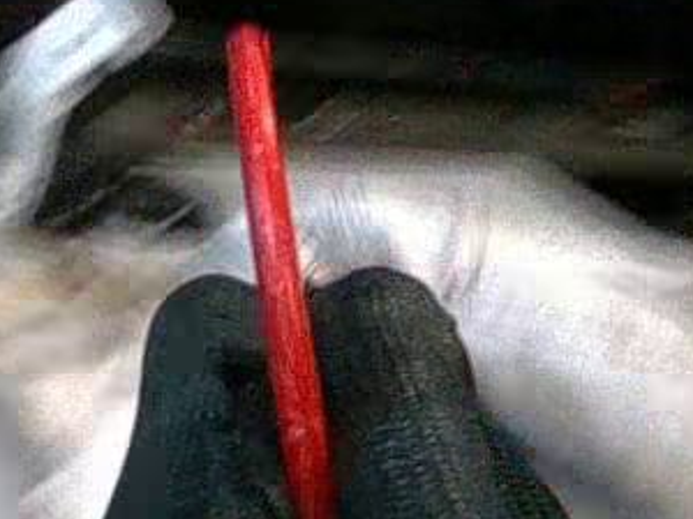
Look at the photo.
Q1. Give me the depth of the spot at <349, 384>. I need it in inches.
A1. From where the picture was taken, the spot at <349, 384> is about 2.8 inches away.

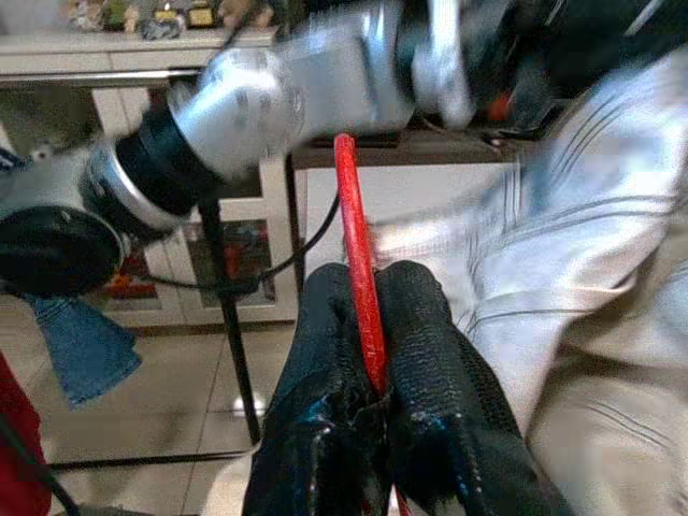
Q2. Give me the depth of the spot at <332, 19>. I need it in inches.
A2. From where the picture was taken, the spot at <332, 19> is about 8.9 inches away.

